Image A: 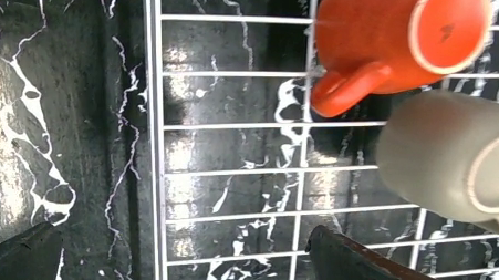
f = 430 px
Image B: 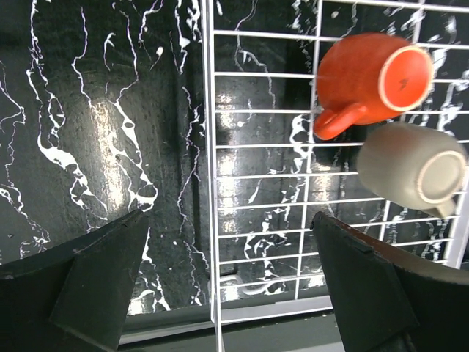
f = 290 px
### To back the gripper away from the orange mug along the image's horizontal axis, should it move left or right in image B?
left

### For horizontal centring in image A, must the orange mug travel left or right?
left

